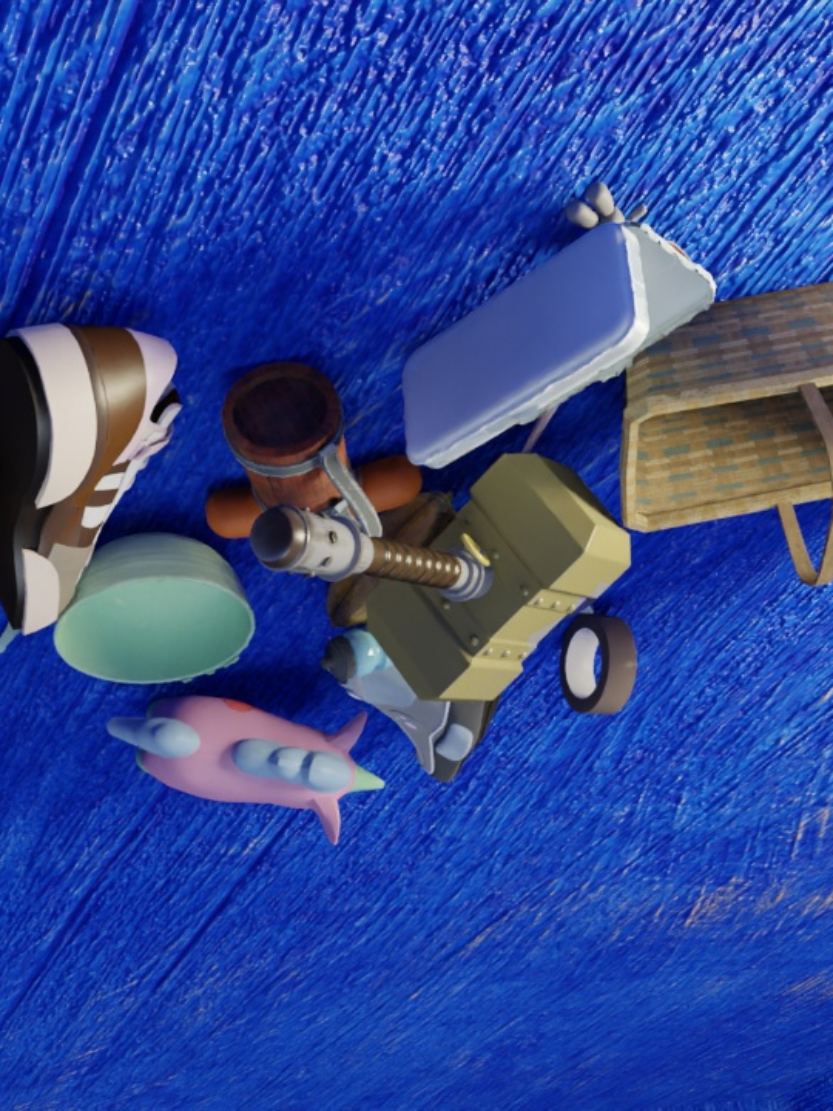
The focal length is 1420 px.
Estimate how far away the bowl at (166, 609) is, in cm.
110.3
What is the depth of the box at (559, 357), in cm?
92.5
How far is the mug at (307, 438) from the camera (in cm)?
99.0
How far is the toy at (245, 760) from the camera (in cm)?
127.9
